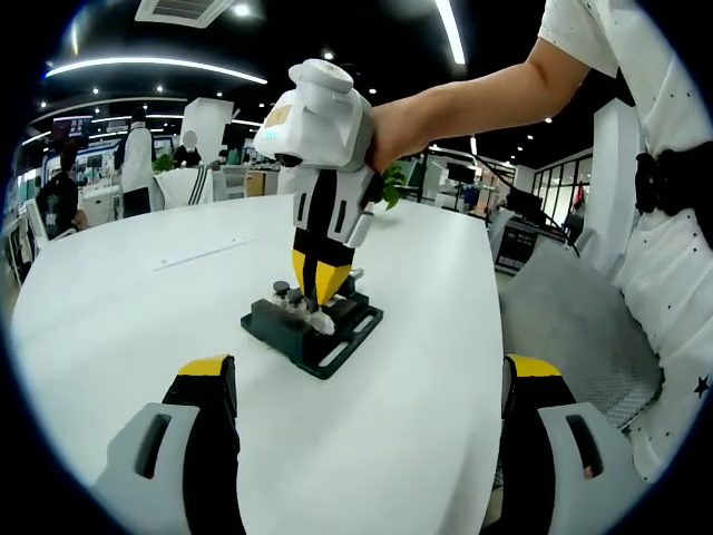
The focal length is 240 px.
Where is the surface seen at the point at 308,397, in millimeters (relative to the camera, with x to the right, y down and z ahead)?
(-54, 127, 188)

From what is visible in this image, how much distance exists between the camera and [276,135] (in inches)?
5.09

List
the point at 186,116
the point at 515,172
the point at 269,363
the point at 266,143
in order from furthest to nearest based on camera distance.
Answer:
the point at 515,172 > the point at 186,116 > the point at 269,363 > the point at 266,143

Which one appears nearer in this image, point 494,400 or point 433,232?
point 494,400

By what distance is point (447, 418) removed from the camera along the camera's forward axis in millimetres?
181

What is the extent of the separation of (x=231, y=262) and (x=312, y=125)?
1.239 ft

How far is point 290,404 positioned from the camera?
0.176 meters

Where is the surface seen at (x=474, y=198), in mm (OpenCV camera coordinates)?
(2071, -1178, 4090)

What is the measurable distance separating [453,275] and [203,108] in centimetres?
619.0

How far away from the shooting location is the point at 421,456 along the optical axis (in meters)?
0.141

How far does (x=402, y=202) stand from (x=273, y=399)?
1.606 metres

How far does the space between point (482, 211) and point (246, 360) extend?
16.097ft

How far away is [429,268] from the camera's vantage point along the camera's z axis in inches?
21.70

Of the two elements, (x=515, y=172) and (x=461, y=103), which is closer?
(x=461, y=103)

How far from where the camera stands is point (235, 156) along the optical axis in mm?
3395

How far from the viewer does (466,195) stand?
411.1cm

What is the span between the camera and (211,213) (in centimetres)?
75.3

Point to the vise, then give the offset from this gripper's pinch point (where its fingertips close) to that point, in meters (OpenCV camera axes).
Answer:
[324, 340], offset (-0.048, 0.028, 0.128)
